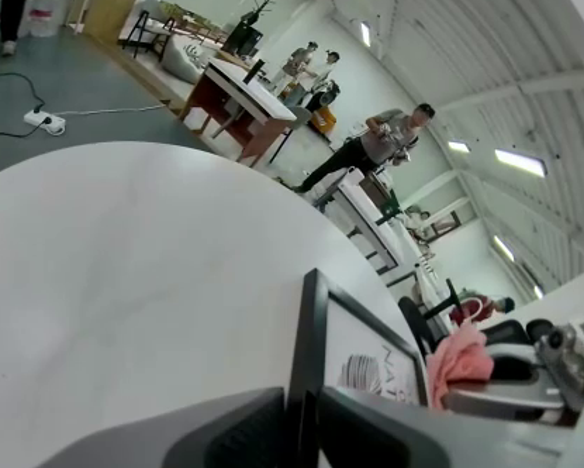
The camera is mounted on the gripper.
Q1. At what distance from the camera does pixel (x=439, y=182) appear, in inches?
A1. 216

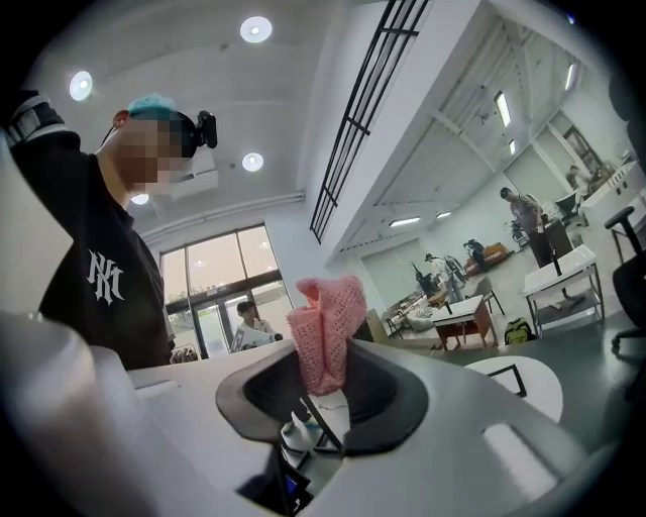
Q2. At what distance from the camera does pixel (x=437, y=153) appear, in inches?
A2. 78

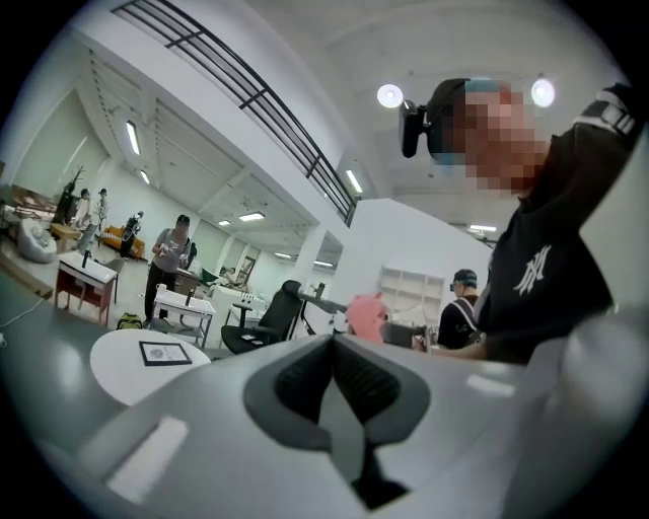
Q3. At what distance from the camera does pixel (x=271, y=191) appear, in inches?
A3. 109

